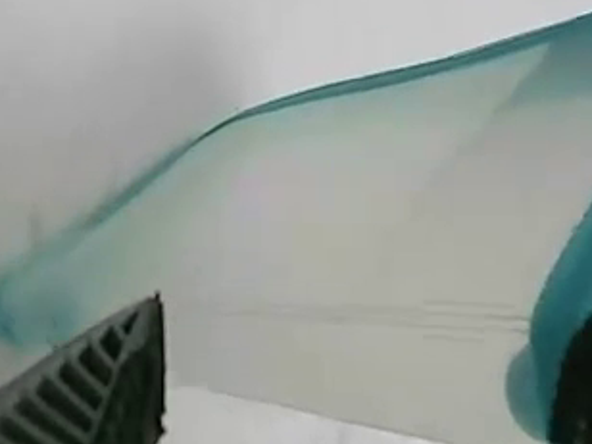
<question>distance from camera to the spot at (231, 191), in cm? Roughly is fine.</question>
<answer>35</answer>
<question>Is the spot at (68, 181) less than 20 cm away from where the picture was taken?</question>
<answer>nope</answer>
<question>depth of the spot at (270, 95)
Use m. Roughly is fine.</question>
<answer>0.39</answer>
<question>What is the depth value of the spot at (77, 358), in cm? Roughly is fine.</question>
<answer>11</answer>
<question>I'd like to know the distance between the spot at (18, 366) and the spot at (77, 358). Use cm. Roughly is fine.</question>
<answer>21</answer>
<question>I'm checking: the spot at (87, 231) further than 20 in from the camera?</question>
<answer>nope</answer>
